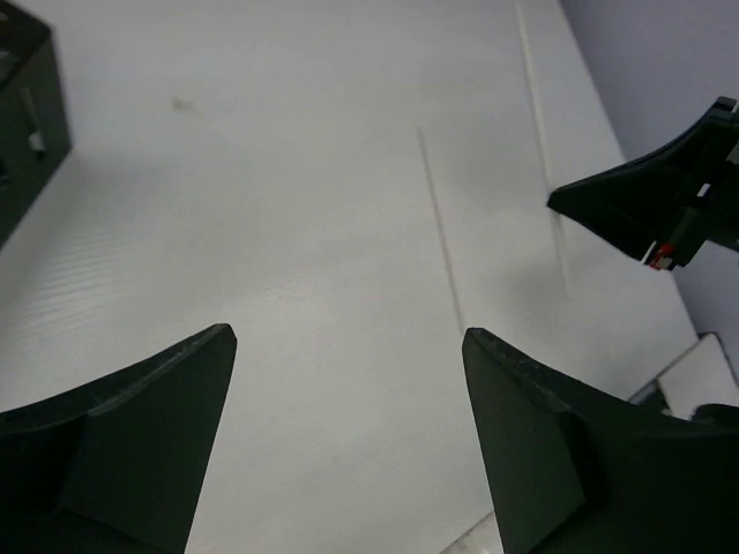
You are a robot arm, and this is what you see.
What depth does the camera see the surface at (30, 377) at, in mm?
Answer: 285 mm
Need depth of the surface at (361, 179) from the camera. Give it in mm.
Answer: 440 mm
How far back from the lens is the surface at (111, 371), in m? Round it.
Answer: 0.31 m
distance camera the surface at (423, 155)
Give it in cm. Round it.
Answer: 48 cm
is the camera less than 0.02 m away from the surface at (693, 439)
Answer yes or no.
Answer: no
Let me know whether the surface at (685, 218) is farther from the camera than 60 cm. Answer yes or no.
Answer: no
